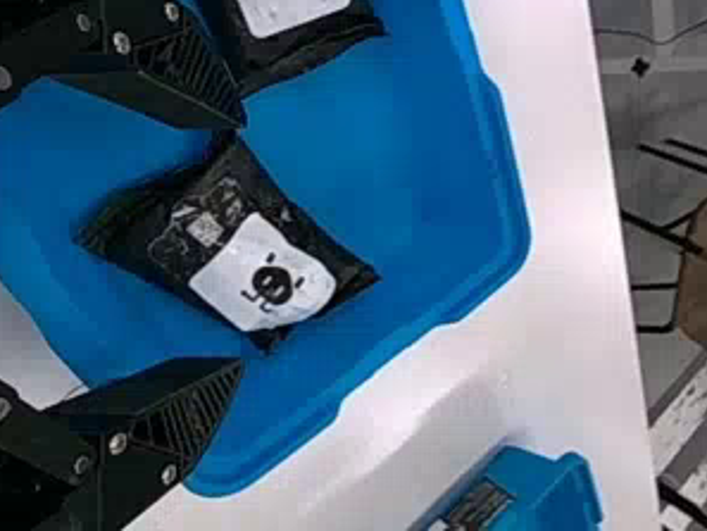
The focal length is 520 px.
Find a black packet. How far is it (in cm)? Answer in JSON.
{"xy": [205, 229], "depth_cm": 25.1}
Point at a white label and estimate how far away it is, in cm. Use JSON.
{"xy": [265, 284], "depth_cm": 27.6}
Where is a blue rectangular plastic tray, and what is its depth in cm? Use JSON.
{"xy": [377, 136], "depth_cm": 33.4}
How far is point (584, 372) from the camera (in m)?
0.559
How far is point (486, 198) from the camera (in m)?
0.324
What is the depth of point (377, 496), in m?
0.417
